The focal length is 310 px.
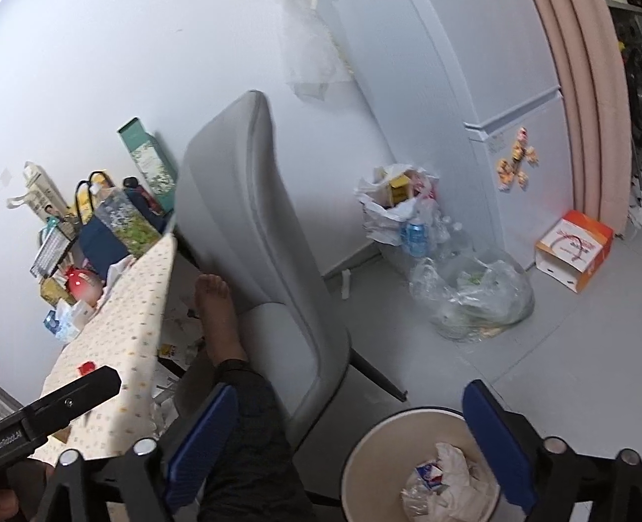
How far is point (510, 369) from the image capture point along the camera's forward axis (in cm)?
72.0

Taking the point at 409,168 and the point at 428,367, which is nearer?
the point at 428,367

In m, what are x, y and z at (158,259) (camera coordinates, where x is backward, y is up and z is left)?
(-0.564, 0.013, 0.332)

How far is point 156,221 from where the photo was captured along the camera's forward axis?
78.5 cm

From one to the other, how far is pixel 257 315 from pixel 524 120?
2.945 feet

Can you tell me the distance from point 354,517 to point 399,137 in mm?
1084

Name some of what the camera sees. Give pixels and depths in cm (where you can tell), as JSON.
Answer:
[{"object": "round cream waste bin", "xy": [373, 460], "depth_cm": 42.6}, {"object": "grey upholstered chair", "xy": [259, 256]}, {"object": "clear plastic bag", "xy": [478, 291]}]

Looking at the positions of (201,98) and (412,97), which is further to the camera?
(201,98)

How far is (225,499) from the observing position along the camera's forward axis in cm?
27.4

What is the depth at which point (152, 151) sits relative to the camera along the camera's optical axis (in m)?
0.862

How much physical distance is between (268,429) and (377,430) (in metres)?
0.172

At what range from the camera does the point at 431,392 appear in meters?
0.813

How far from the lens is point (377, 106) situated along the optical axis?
0.974 metres

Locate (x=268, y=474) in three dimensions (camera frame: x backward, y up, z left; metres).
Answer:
(-0.333, -0.281, 0.077)

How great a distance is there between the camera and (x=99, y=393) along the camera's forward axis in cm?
12.9

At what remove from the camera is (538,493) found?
4.3 centimetres

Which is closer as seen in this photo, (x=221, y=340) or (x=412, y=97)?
(x=221, y=340)

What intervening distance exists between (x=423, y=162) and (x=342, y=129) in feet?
1.085
